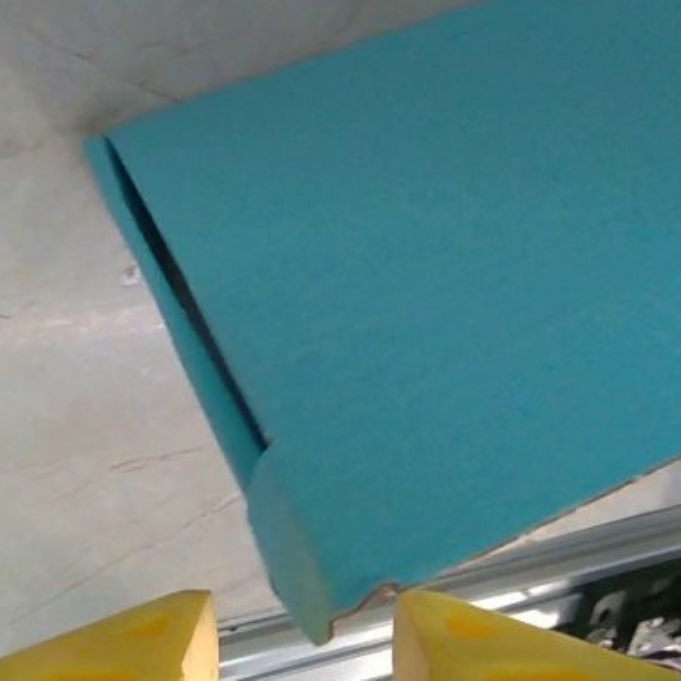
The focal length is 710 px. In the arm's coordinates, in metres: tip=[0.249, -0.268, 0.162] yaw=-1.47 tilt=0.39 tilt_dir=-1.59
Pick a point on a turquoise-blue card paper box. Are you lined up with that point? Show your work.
Turquoise-blue card paper box: pixel (481, 259)
Spot straight below the gripper: (117, 265)
Error right in the picture ≈ 0.044 m
Error up in the picture ≈ 0.034 m
Picture right, in the arm's axes = (cos(yaw), sin(yaw)) = (cos(-1.47), sin(-1.47)) = (0.101, -0.995)
Picture up, in the arm's axes = (-sin(yaw), cos(yaw)) = (0.995, 0.101)
Move = error right × picture right + error up × picture up = 0.044 × (0.101, -0.995) + 0.034 × (0.995, 0.101) = (0.038, -0.040) m
Target = tip + move = (0.249, -0.268) + (0.038, -0.040) = (0.287, -0.308) m
Distance to move = √(0.038² + (-0.040)²) = 0.055 m
Lined up (within 0.02 m)? 0.055 ≥ 0.02, so no
